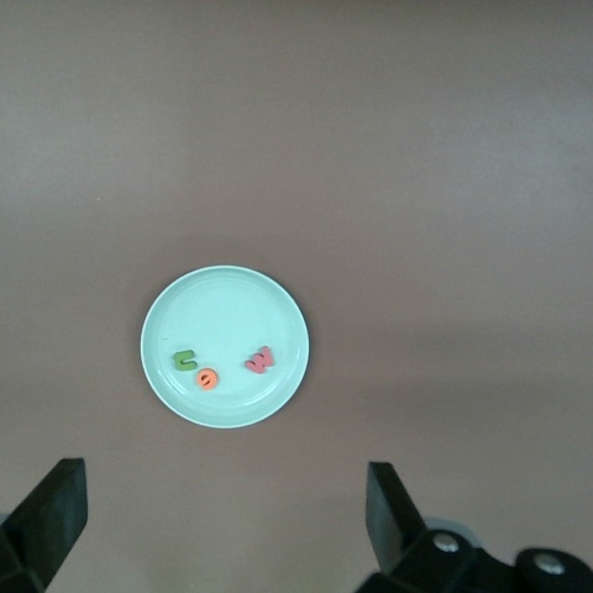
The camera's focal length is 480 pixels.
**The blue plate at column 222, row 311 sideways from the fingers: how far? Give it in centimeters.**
Left by 3.3 cm

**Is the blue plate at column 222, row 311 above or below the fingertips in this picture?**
Above

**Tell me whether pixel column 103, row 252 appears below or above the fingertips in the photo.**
Above

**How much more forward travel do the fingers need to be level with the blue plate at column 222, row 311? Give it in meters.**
0.417 m

